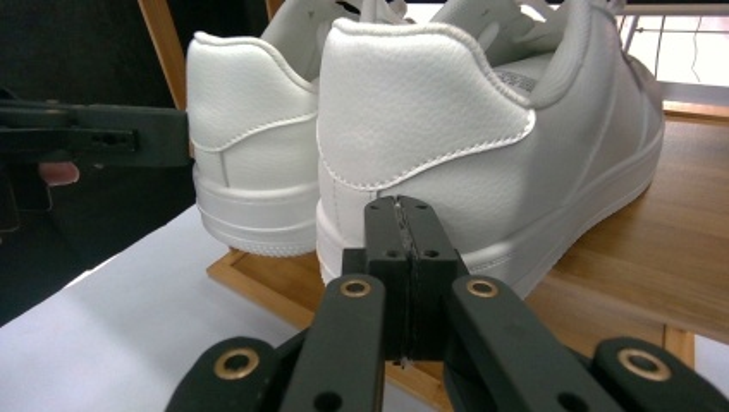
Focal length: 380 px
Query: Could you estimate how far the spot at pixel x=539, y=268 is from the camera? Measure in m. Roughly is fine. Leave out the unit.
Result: 0.15
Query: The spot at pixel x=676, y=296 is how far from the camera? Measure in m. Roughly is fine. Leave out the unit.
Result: 0.15
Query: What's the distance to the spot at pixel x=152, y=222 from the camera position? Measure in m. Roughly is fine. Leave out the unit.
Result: 1.20
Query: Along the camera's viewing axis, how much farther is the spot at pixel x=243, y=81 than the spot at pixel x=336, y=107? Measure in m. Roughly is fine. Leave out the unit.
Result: 0.06
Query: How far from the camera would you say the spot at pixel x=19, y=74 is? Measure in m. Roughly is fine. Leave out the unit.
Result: 0.94
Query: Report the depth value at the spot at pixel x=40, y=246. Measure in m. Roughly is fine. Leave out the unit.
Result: 0.97
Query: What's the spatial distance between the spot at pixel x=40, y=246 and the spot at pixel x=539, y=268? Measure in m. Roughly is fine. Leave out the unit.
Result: 1.23
